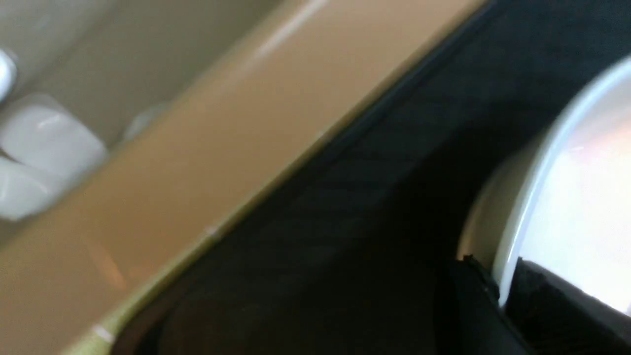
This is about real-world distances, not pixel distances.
<question>Measure the point at (409, 139) to the point at (454, 163), straight line.</question>
<answer>1.9cm</answer>
<question>Measure the point at (440, 254) to the point at (163, 66), straight line.</question>
<answer>10.9cm</answer>
<question>Measure the point at (377, 192) to the point at (500, 30), straight line.</question>
<answer>6.6cm</answer>
<question>whether the point at (163, 66) is farther from the viewer than the point at (440, 254)</question>
<answer>no</answer>
<question>Is the point at (454, 163) less than 28cm out from the lens?</question>
<answer>yes</answer>
